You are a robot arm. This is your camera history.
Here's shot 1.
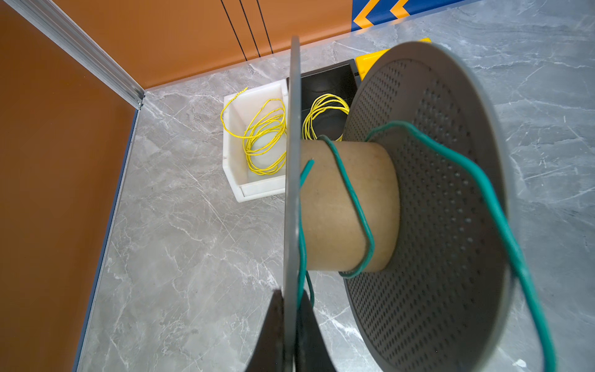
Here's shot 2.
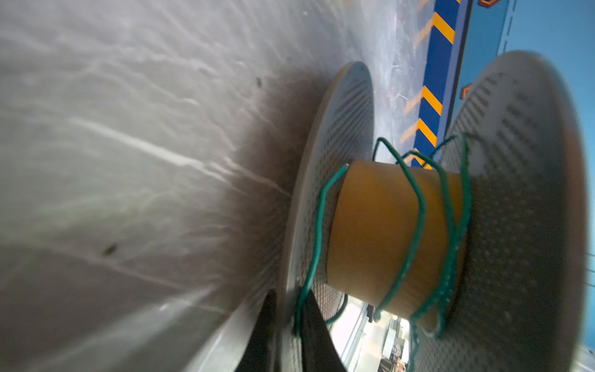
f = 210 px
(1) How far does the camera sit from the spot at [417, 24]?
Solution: About 35.3 centimeters.
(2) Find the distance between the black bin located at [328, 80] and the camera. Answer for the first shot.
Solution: About 37.8 centimeters.
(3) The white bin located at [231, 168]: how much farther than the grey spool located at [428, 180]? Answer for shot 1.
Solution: About 25.1 centimeters.
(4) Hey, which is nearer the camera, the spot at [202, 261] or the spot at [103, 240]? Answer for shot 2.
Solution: The spot at [103, 240].
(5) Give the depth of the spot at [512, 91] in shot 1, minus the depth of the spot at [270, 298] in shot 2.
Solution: 27.3 centimeters.
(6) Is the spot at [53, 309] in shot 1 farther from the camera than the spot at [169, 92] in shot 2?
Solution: Yes.
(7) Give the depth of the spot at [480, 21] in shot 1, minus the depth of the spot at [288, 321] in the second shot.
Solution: 34.5 centimeters.
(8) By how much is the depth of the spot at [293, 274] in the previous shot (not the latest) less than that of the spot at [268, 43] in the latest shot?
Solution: 2.1 centimeters.
